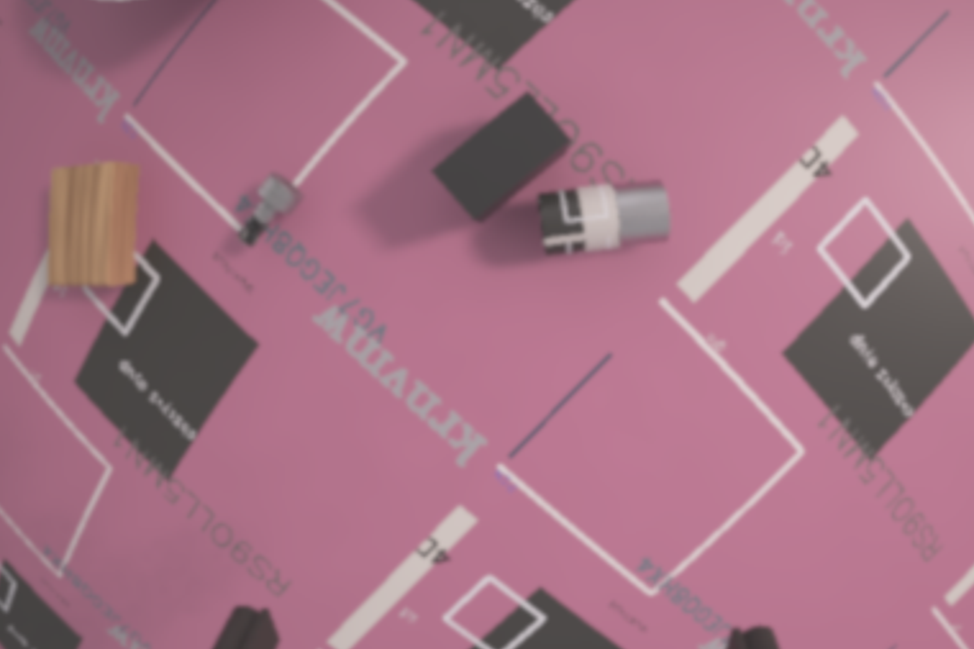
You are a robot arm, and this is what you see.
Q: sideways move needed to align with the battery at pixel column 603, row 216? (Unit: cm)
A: Right by 3.0 cm
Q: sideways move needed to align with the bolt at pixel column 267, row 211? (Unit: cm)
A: Left by 11.0 cm
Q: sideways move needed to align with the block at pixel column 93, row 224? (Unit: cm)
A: Left by 20.1 cm
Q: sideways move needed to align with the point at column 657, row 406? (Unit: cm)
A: Right by 5.7 cm
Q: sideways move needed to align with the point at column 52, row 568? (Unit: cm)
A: Left by 30.8 cm
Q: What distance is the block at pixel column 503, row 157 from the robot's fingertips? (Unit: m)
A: 0.168 m
